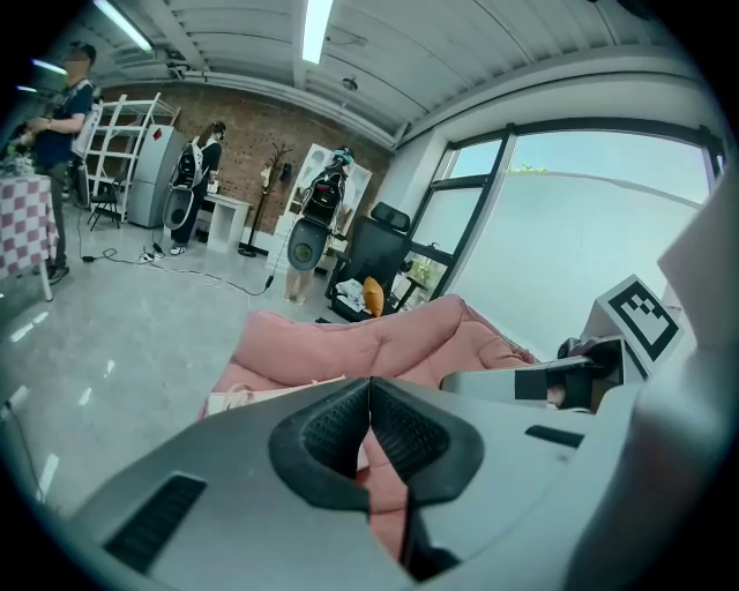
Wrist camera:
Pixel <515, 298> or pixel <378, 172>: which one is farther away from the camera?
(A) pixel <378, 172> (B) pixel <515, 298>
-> A
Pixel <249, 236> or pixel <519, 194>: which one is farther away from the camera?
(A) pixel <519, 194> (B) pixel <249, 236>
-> B
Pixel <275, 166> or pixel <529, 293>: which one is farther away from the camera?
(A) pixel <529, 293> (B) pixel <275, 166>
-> B
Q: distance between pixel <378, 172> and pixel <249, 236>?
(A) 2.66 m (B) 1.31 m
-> A
